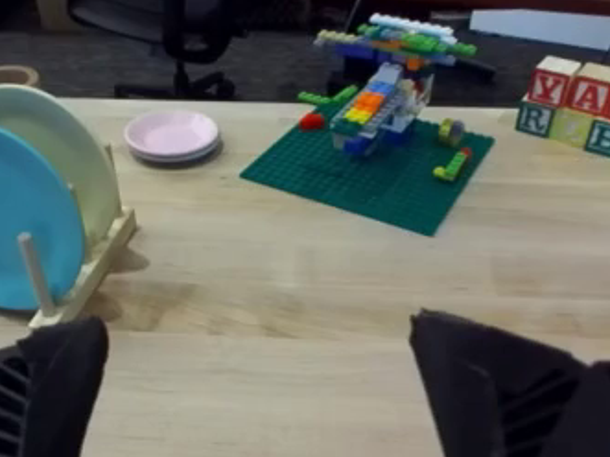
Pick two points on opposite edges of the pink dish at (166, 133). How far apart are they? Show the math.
Actual span ~ 7.9 cm
Edge pixels: (124, 134), (218, 134)
Apparent span = 218 - 124 = 94 px
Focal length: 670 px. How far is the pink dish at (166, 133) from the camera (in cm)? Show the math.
Distance from the camera = focal length * actual span / apparent span = 670 * 7.9 / 94 = 56.3 cm
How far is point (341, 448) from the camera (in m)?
0.340
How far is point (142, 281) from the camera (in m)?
0.442
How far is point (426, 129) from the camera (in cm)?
59.1
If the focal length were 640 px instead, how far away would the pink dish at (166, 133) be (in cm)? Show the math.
Distance from the camera = focal length * actual span / apparent span = 640 * 7.9 / 94 = 53.8 cm
